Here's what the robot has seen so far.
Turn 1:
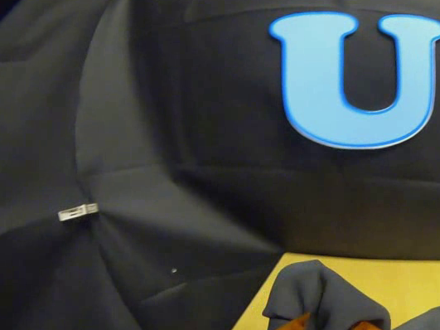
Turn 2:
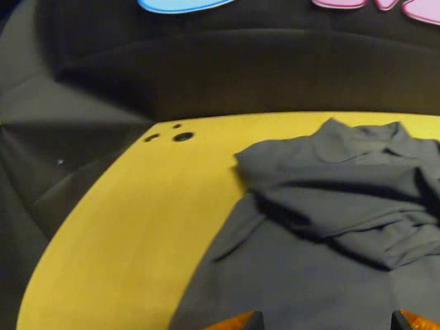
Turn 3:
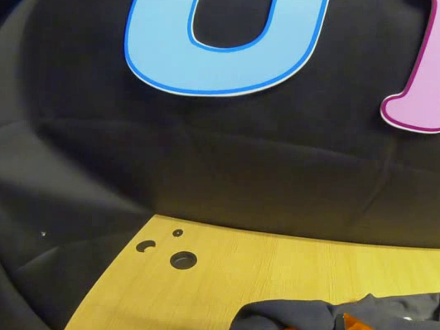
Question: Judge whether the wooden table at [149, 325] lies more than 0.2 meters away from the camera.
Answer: Yep

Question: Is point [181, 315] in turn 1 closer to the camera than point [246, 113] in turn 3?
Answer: Nope

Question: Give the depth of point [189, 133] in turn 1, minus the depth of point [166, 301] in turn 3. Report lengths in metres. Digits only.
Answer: 0.209

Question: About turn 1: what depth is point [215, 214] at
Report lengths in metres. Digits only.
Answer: 0.641

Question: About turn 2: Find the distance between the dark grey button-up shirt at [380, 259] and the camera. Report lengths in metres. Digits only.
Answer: 0.201

